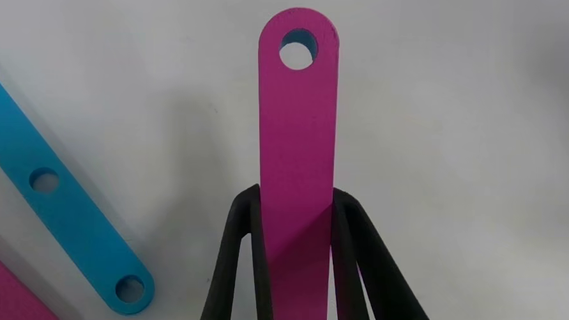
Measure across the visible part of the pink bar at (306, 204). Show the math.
Real size ~ 2.0 cm
Endpoints: (260, 203), (332, 205)
Size in pixels = sqrt((332 - 260)**2 + (205 - 203)**2) = 72 px
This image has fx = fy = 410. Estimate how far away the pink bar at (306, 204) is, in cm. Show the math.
Distance = focal length * real size / size in pixels = 410 * 2.0 / 72 = 11.4 cm
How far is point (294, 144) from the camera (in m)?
0.11
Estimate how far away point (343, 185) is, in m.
0.19
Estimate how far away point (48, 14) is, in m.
0.17
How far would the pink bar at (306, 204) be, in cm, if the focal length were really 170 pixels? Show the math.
Distance = focal length * real size / size in pixels = 170 * 2.0 / 72 = 4.7 cm
